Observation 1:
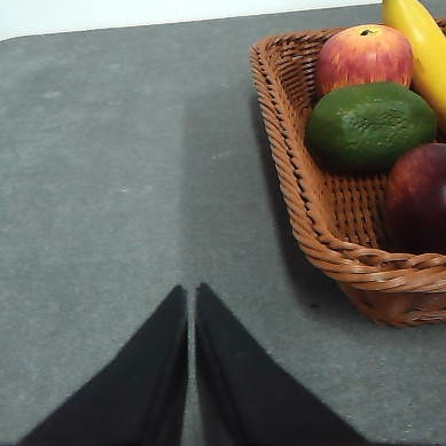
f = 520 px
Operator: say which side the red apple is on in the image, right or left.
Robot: right
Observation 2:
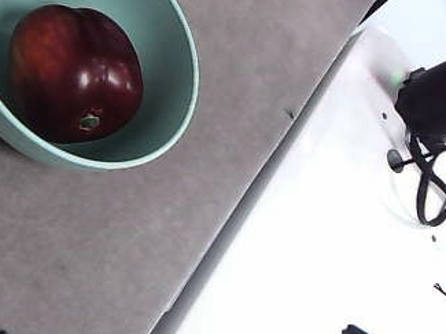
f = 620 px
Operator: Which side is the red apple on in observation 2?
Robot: left
